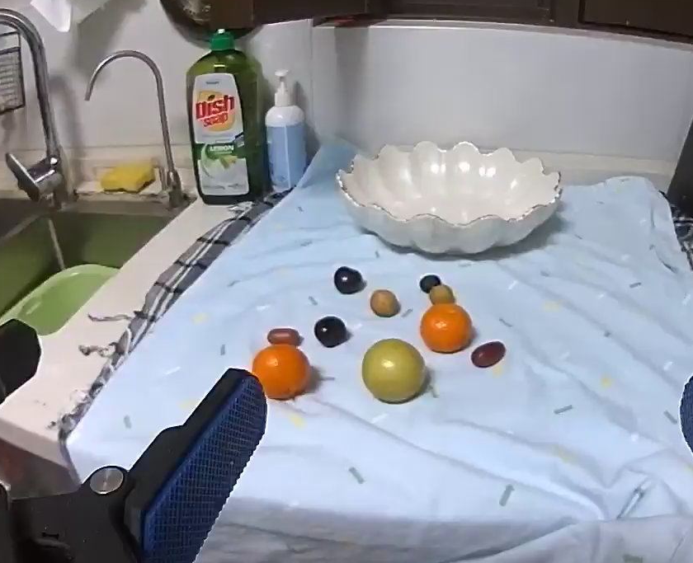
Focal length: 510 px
Of the pair the point at (350,274) and the point at (656,131), the one farther out is the point at (656,131).
The z-distance from the camera to the point at (209,429) is 9.7 cm.
The point at (350,274) and the point at (209,429) are 43.2 cm apart.
In camera coordinates, the point at (406,396) has a depth of 38.0 cm.
From the viewpoint of this photo, the point at (157,254) is 63.6 cm away.
Of the point at (163,52) and the point at (543,411), the one nearer the lens is the point at (543,411).
